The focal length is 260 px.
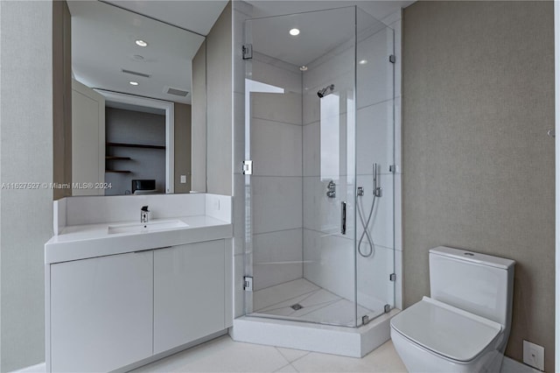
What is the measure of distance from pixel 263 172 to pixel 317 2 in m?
1.37

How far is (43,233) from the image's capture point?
4.92ft

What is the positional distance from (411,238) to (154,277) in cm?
186

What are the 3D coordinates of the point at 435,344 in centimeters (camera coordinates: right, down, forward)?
(75, 76, 127)

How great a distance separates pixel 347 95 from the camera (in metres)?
2.06

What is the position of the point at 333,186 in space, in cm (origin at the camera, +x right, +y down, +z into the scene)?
(44, 0, 215)

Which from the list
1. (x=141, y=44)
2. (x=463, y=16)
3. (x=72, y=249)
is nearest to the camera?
(x=72, y=249)

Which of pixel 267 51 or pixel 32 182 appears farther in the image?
pixel 267 51

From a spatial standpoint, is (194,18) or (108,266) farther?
(194,18)

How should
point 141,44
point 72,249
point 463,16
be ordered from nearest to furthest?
1. point 72,249
2. point 463,16
3. point 141,44

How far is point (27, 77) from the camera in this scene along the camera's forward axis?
4.77ft

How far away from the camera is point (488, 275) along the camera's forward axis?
151cm

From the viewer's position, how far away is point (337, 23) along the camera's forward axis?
1983 mm

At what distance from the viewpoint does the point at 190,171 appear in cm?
229

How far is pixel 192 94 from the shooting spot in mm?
2285

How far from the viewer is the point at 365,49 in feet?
6.67

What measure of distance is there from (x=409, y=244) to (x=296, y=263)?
0.93 metres

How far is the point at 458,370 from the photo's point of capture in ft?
3.78

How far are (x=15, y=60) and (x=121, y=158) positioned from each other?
792mm

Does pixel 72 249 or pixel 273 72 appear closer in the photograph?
pixel 72 249

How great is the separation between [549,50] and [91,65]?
282 centimetres

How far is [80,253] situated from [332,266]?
1727 mm

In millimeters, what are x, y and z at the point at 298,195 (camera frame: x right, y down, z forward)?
(163, 79, 2285)
